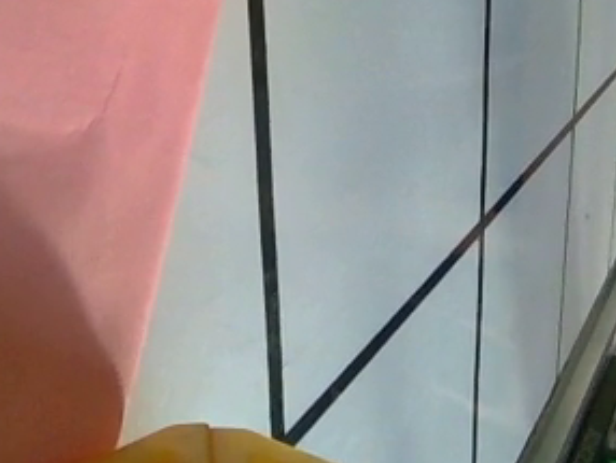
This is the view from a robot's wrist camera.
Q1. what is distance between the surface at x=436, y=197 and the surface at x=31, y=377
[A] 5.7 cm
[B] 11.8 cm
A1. [B]

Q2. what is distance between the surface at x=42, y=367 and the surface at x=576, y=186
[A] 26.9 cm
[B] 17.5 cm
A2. [A]

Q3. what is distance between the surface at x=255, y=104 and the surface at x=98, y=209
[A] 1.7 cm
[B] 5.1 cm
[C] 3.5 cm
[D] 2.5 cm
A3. [C]

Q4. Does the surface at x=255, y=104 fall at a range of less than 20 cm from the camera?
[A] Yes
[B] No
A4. [A]

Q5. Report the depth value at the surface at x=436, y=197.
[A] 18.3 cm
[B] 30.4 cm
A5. [A]

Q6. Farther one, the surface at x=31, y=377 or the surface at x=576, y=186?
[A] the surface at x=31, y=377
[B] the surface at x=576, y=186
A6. [B]

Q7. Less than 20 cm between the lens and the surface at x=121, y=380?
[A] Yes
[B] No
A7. [A]

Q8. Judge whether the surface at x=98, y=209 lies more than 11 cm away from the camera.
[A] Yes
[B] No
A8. [B]

